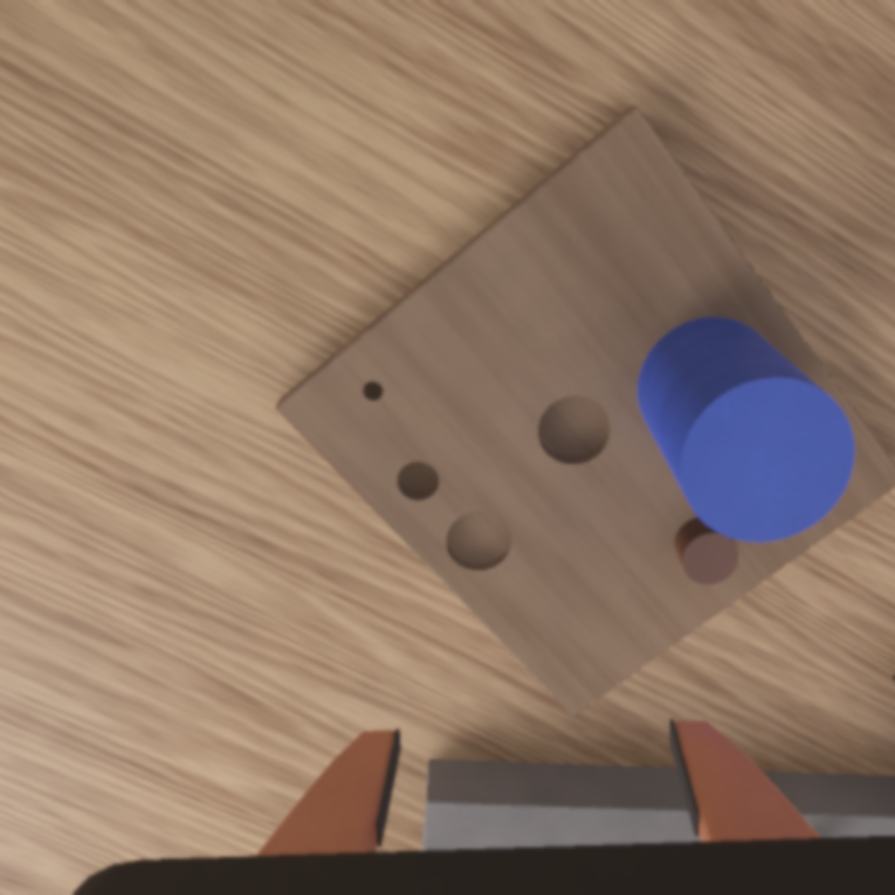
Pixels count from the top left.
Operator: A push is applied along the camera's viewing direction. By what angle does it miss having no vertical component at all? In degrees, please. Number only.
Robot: 70
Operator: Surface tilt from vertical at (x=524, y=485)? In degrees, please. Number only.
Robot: 90
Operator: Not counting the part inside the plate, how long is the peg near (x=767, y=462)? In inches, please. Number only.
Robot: 2
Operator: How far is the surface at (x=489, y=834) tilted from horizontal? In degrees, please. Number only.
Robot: 0
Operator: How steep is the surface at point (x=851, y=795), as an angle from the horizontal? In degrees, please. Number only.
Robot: 90
